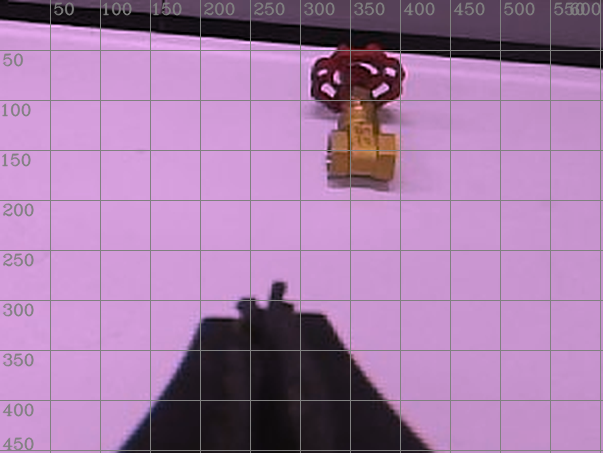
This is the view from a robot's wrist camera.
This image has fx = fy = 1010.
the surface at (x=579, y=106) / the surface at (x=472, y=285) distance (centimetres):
17.5
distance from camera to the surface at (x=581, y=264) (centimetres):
49.9
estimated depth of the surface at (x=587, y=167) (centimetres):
55.6
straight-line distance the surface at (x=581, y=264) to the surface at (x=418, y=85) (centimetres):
15.6
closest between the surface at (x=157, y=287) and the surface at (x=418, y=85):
surface at (x=157, y=287)
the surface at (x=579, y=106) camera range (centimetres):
59.8
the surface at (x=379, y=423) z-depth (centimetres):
9.6
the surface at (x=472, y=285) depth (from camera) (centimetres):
48.0
